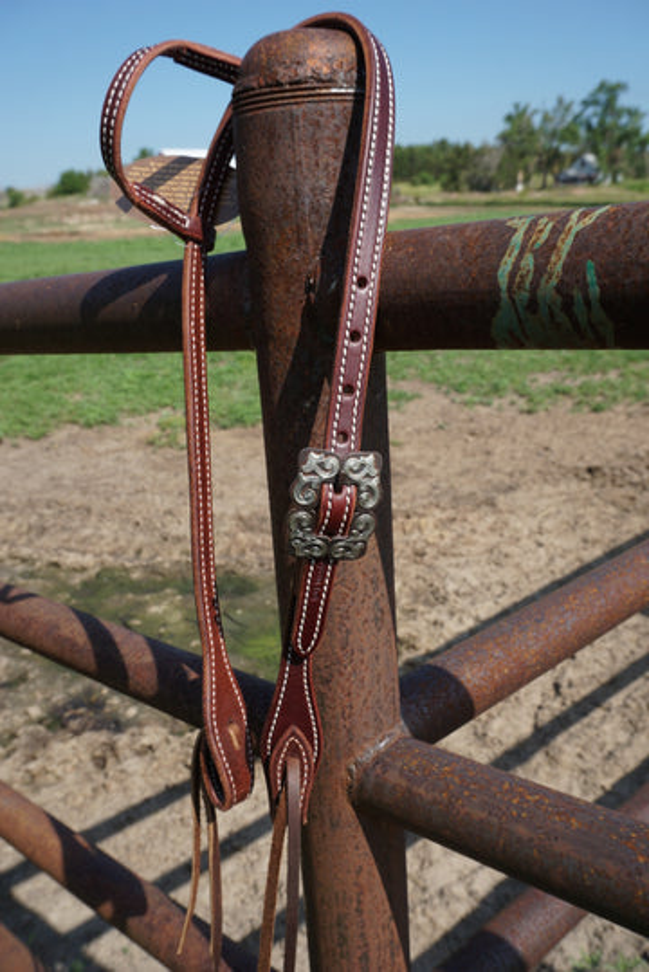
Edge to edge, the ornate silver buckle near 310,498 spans 4 cm.
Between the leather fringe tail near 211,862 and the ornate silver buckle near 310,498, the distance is 26 cm.
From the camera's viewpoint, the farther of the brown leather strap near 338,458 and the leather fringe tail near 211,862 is the leather fringe tail.
